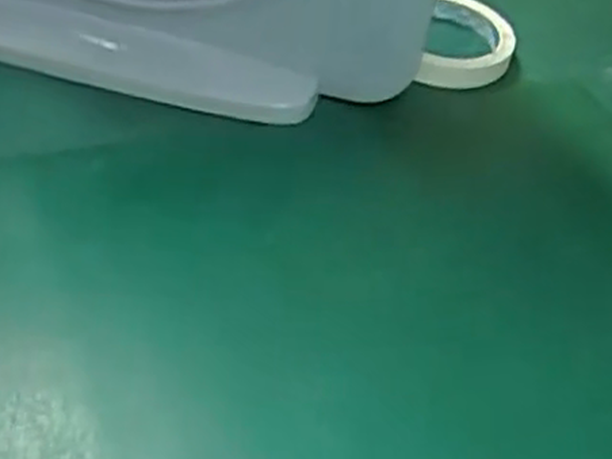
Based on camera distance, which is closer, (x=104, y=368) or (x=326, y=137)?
(x=104, y=368)

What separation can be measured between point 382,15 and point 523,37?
0.482ft

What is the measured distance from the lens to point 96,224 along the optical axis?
1.526 feet

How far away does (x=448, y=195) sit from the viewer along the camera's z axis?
50.4 cm

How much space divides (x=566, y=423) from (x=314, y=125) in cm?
22.7

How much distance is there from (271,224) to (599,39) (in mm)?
305

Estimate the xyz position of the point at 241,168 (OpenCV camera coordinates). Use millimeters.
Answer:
(-36, -33, 510)

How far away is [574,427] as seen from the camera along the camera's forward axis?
41.1 cm

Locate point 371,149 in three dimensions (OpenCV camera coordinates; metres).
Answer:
(0.037, -0.046, 0.534)

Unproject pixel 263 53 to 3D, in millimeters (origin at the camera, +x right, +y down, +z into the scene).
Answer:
(-25, -103, 542)

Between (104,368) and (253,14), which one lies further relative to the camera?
(253,14)

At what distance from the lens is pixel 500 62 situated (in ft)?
1.975

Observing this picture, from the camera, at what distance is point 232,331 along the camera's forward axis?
43.5 centimetres

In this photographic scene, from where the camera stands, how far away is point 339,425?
0.398m

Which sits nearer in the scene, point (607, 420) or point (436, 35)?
point (607, 420)

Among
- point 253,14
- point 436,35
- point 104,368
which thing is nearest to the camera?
point 104,368

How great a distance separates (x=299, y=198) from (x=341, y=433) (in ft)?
0.484

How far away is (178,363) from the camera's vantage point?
16.48 inches

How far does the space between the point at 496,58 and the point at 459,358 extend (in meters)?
0.246

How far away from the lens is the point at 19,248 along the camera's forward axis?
0.452 metres

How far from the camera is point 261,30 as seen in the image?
0.533 metres

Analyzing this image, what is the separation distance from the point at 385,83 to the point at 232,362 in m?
0.214

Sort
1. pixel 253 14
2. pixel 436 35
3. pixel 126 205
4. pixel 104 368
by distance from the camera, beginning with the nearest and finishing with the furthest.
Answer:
pixel 104 368, pixel 126 205, pixel 253 14, pixel 436 35
